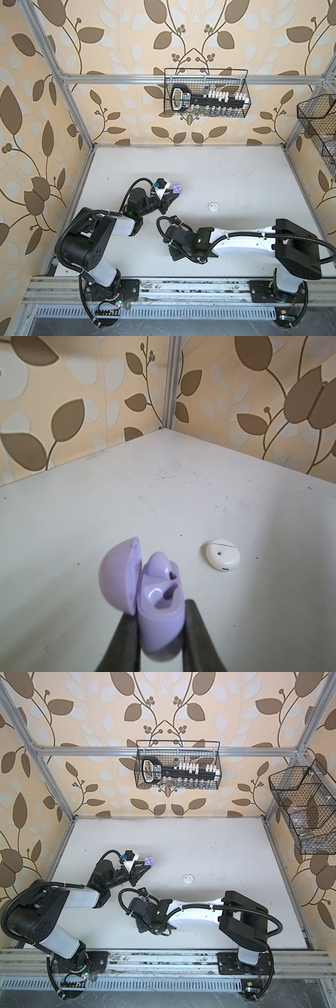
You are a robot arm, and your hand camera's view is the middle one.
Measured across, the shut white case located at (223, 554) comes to 5.0 cm.
